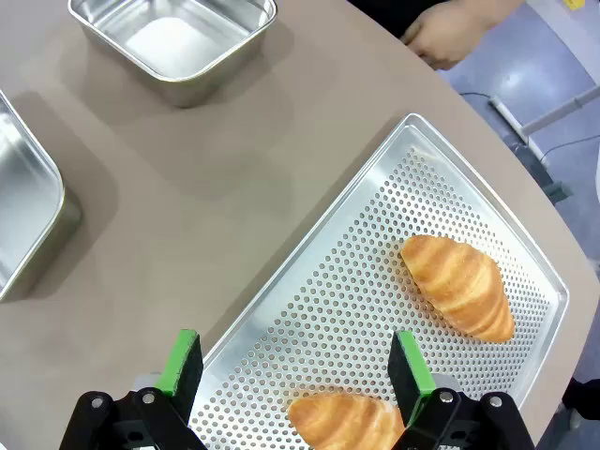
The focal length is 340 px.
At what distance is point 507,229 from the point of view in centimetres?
31.8

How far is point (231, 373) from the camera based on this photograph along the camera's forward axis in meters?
0.244

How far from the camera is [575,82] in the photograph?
68.55 inches

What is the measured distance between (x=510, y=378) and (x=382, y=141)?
0.285m

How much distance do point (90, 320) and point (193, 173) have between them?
5.78 inches

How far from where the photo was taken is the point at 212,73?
0.766ft

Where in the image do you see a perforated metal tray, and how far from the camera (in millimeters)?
(355, 271), 276 millimeters

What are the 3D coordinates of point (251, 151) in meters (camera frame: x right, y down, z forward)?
(-0.041, -0.067, 0.274)

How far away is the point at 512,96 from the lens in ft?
5.098

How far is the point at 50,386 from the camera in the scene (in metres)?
0.210

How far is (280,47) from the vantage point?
295 millimetres

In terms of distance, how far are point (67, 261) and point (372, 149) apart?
0.281 meters

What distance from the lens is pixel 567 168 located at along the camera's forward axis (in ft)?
5.046

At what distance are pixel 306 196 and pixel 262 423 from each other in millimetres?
191

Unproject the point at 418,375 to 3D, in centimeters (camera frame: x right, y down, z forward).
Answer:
(3.9, 4.8, 10.1)

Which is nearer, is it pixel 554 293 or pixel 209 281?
pixel 209 281

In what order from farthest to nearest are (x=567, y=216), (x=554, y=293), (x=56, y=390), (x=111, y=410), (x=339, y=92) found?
1. (x=567, y=216)
2. (x=554, y=293)
3. (x=339, y=92)
4. (x=56, y=390)
5. (x=111, y=410)

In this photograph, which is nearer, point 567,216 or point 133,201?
point 133,201
